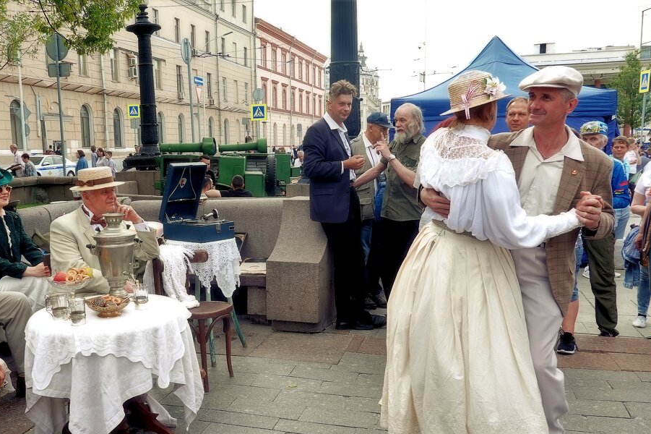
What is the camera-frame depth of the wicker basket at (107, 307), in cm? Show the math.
Edge pixels: (85, 302), (129, 299)
Real span across the view ≈ 22.3 cm
Span in the image = √((129 - 85)² + (302 - 299)²) = 44 px
Focal length ≈ 700 px
Distance from the camera = focal length × real span / span in the image = 700 × 22.3 / 44 = 354.8 cm
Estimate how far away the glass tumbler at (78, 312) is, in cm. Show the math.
Edge pixels: (77, 296), (77, 325)
Real span across the view ≈ 14.0 cm
Span in the image = 325 - 296 = 29 px
Distance from the camera = focal length × real span / span in the image = 700 × 14.0 / 29 = 337.9 cm
